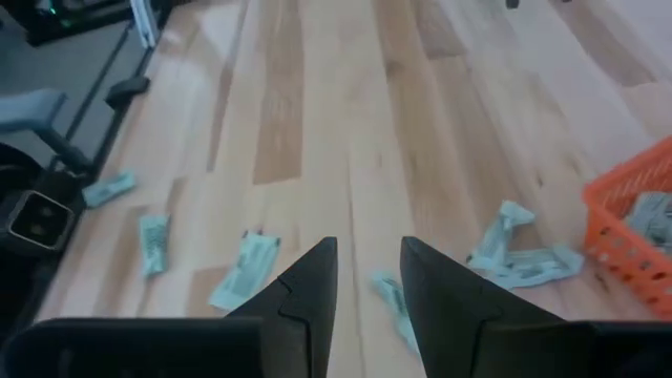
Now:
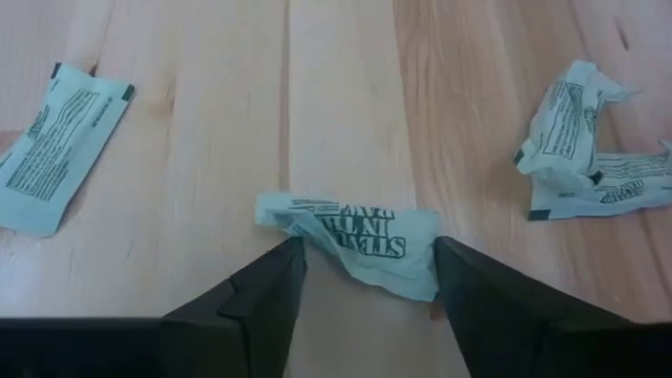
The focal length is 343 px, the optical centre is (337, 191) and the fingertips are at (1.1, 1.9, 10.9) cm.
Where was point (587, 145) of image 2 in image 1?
[501, 250]
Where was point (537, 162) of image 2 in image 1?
[477, 261]
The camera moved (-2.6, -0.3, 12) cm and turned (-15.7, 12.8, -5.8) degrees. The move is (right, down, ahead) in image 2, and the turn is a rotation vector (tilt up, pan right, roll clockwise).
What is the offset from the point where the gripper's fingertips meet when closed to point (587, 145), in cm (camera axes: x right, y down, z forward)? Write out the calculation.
Match in image 1: (501, 250)
Lens distortion: small
Without the rotation = (501, 250) rotated by (15.7, -12.8, 5.8) degrees = (411, 165)
Shift in x = 411 − 587 = -176 px
Pixels from centre = 411 − 337 = 74 px
Depth = (focal length × move right − pixels from centre × move ahead) / shift = (343 × (-2.6) − 74 × 12) / (-176) = (-891.8 − 888) / (-176) = -1779.8 / (-176) = 10.1 cm
Right of the camera = (x − centre x) × depth / focal length = (587 − 337) × 10.1 / 343 = 7.4 cm
Down from the camera = (y − centre y) × depth / focal length = (145 − 191) × 10.1 / 343 = -1.4 cm
Offset = (right, down, depth) − fingertips = (7.4, -1.4, 10.1) − (1.1, 1.9, 10.9) = (6.3, -3.3, -0.8) cm
Is that point where the fingertips would close? no
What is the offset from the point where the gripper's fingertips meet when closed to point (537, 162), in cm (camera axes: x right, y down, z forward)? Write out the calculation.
Match in image 1: (477, 261)
Lens distortion: small
Without the rotation = (477, 261) rotated by (15.7, -12.8, 5.8) degrees = (389, 173)
Shift in x = 389 − 537 = -148 px
Pixels from centre = 389 − 337 = 52 px
Depth = (focal length × move right − pixels from centre × move ahead) / shift = (343 × (-2.6) − 52 × 12) / (-148) = (-891.8 − 624) / (-148) = -1515.8 / (-148) = 10.2 cm
Right of the camera = (x − centre x) × depth / focal length = (537 − 337) × 10.2 / 343 = 5.9 cm
Down from the camera = (y − centre y) × depth / focal length = (162 − 191) × 10.2 / 343 = -0.9 cm
Offset = (right, down, depth) − fingertips = (5.9, -0.9, 10.2) − (1.1, 1.9, 10.9) = (4.8, -2.8, -0.7) cm
Is that point where the fingertips would close? no
